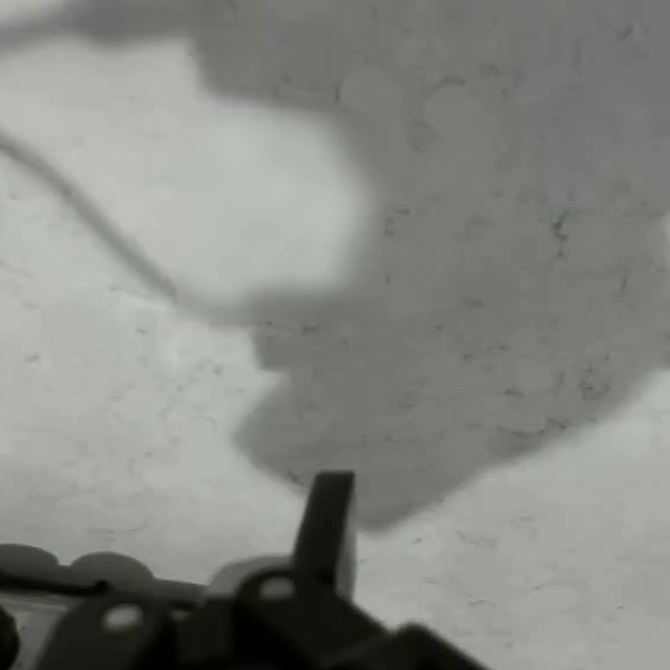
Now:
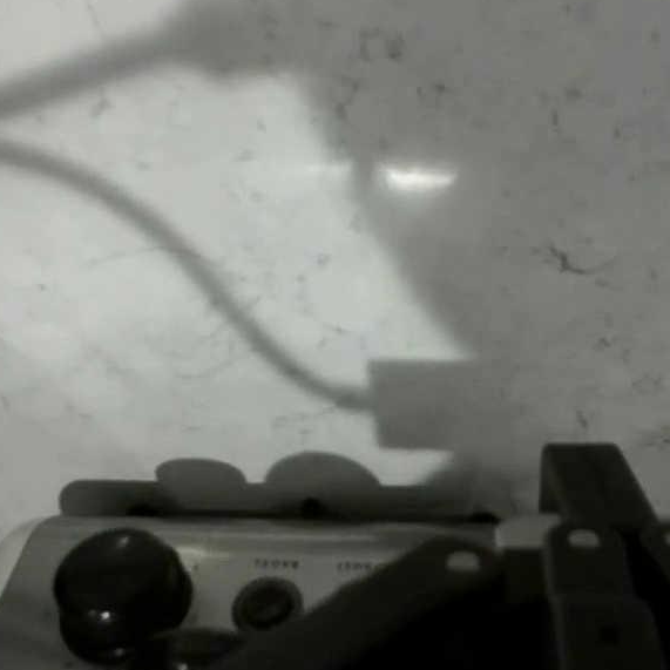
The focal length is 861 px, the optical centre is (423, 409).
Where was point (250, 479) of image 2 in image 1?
[61, 562]
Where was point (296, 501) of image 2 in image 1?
[91, 580]
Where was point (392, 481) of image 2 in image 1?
[162, 577]
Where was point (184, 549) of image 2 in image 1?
[17, 615]
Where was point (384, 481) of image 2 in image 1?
[157, 576]
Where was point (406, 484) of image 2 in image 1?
[172, 579]
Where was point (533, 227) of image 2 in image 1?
[278, 459]
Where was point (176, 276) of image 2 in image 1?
[49, 445]
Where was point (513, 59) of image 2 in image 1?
[280, 386]
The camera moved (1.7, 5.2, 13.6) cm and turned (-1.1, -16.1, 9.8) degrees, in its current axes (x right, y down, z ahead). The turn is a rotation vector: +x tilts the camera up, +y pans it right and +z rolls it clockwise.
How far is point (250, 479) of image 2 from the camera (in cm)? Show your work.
Match in image 1: (61, 562)
Lens distortion: small
Without the rotation = (61, 562) rotated by (1.1, 16.1, -9.8) degrees = (348, 570)
Parallax in x = 348 - 250 = 98 px
Pixels from centre = 348 - 423 = -75 px
Depth = (focal length · move right - pixels from centre · move ahead) / parallax = (861 · 1.7 - (-75) · 13.6) / 98 = (1463.7 - (-1020)) / 98 = 2483.7 / 98 = 25.3 cm
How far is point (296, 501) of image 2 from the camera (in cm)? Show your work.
Match in image 1: (91, 580)
Lens distortion: small
Without the rotation = (91, 580) rotated by (1.1, 16.1, -9.8) degrees = (377, 584)
Parallax in y = 584 - 501 = 83 px
Pixels from centre = 584 - 409 = 175 px
Depth = (focal length · move down - pixels from centre · move ahead) / parallax = (861 · 5.2 - 175 · 13.6) / 83 = (4477.2 - 2380) / 83 = 2097.2 / 83 = 25.3 cm
